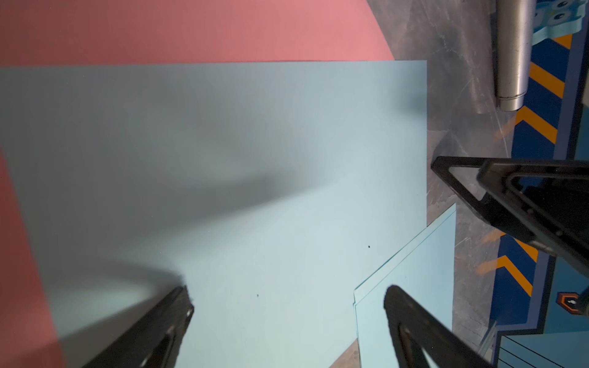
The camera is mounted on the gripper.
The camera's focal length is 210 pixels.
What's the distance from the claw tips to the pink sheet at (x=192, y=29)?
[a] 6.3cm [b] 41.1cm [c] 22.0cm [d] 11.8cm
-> d
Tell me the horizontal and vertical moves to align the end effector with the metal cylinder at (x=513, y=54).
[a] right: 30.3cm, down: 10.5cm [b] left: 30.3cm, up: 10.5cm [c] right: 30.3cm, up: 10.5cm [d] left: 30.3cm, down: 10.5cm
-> c
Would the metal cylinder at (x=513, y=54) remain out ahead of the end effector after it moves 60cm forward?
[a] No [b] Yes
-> a
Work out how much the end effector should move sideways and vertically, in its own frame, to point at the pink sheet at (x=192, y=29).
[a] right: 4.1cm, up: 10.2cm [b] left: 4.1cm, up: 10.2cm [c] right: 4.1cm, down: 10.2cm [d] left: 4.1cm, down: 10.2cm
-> b
